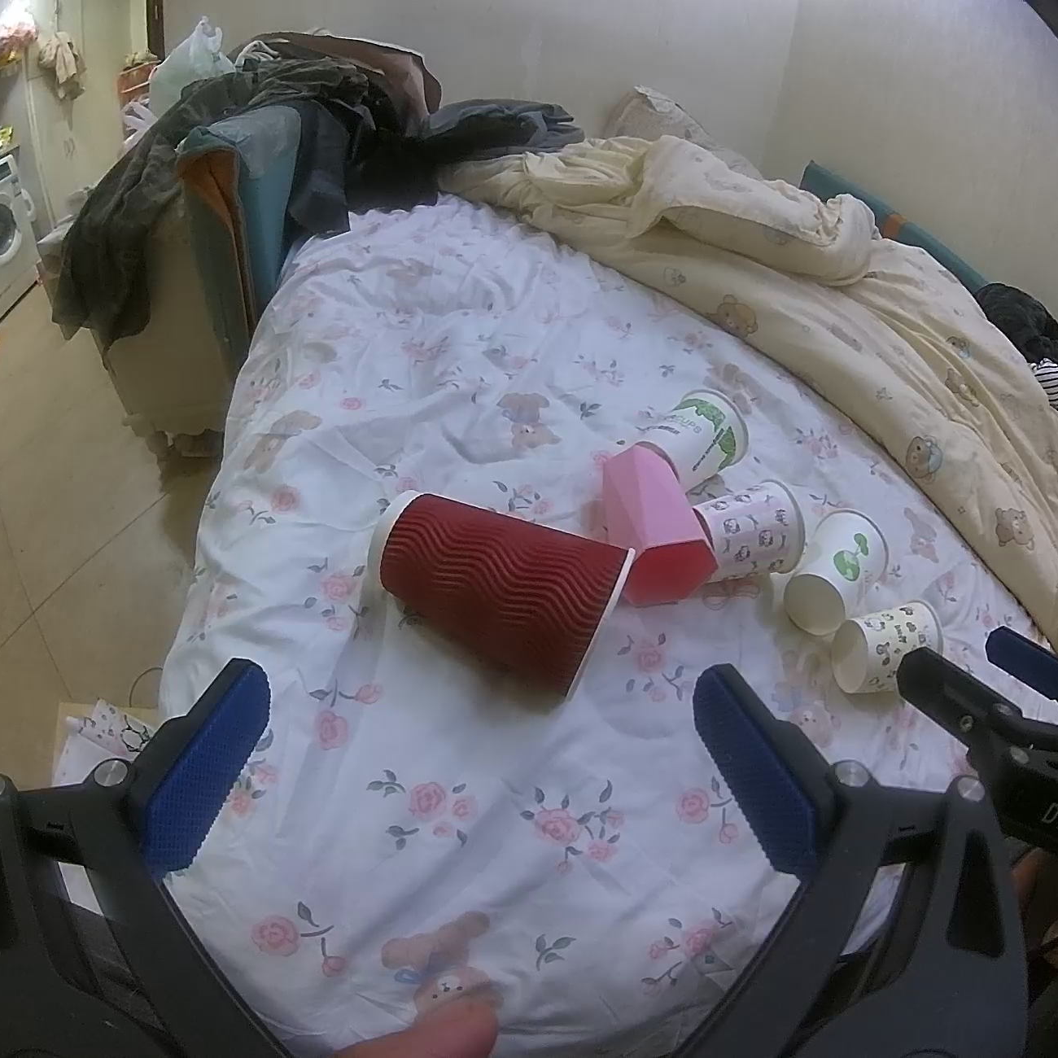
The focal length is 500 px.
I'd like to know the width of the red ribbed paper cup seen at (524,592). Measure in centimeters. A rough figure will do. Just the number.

7

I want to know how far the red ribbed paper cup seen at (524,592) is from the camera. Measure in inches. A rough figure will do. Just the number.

9

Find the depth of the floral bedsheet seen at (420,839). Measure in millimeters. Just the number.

200

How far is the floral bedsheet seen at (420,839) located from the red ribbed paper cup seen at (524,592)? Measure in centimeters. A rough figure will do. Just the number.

13

